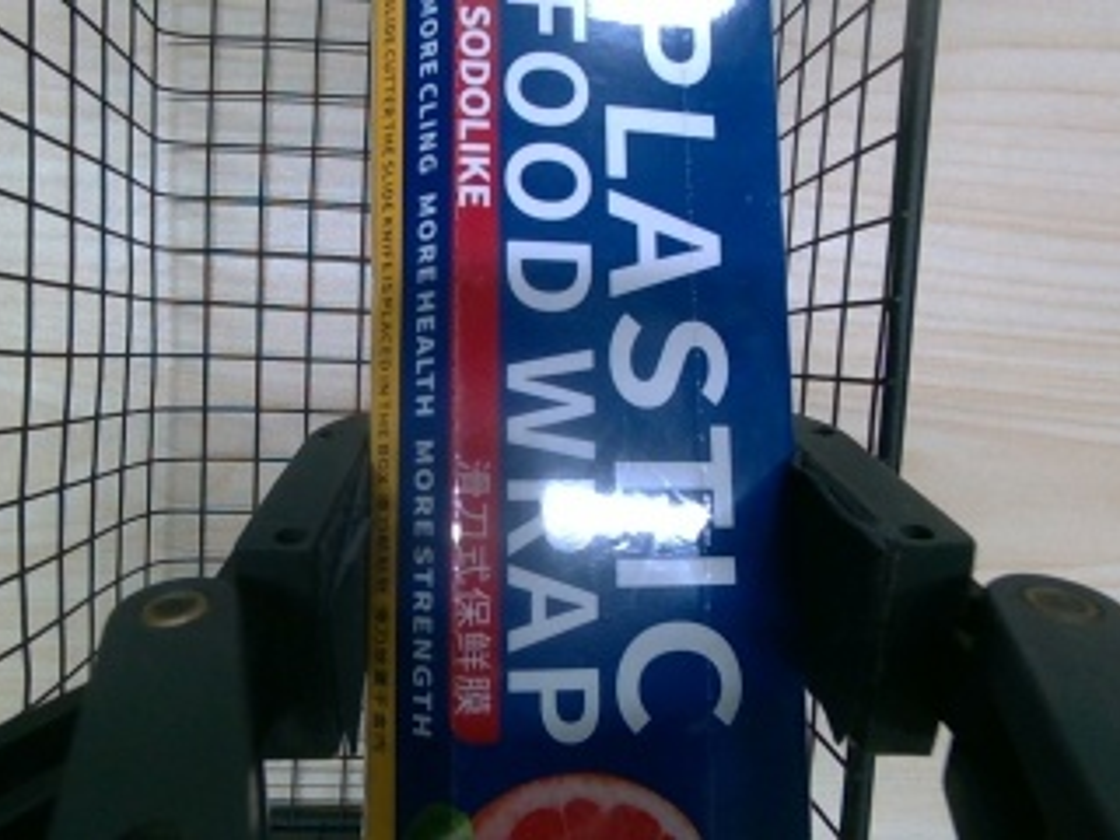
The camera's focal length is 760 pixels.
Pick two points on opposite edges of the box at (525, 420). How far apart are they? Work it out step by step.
Physical size ≈ 4.8 cm
Endpoints: (376, 420), (789, 420)
Size in the image = 789 − 376 = 413 px
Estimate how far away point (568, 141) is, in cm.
9.0
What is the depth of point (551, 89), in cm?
9.1
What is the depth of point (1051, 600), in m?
0.067
